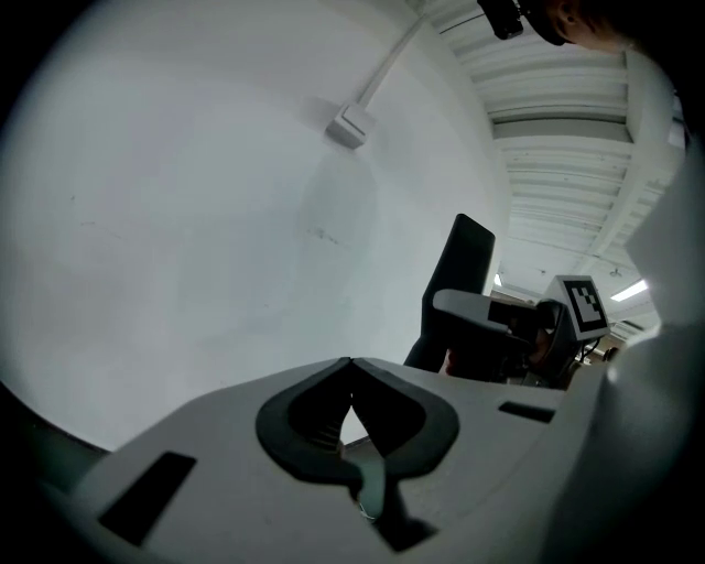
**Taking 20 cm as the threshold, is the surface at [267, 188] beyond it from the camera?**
yes

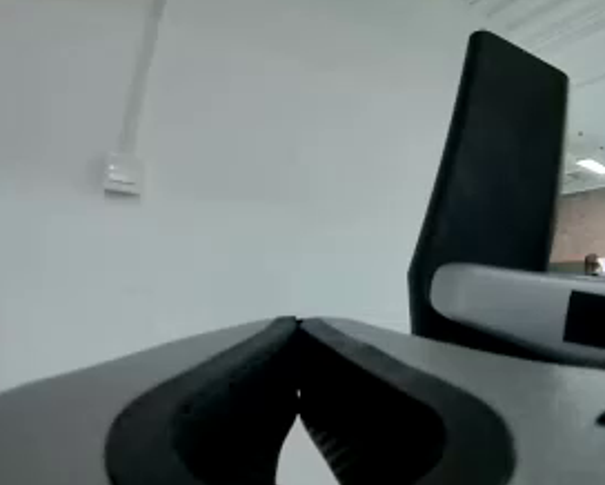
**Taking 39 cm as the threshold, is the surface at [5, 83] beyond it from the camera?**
yes

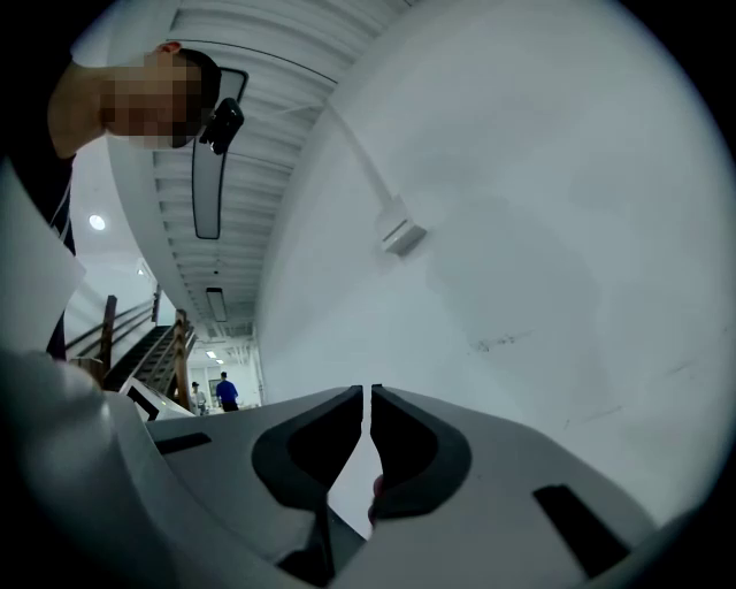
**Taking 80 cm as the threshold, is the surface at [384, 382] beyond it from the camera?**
no

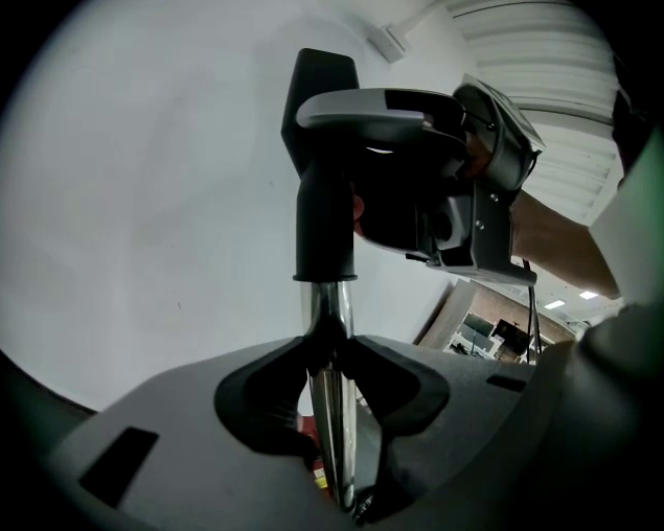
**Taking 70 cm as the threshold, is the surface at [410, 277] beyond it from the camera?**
no

